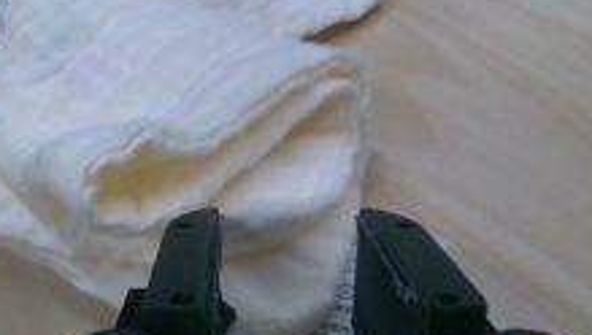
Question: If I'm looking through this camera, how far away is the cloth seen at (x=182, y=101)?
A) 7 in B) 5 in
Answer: B)

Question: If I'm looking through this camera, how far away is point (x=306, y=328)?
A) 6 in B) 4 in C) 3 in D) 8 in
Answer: B)

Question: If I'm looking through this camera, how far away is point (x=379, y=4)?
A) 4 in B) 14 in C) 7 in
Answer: C)

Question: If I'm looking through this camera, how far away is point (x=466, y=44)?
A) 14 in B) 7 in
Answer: B)

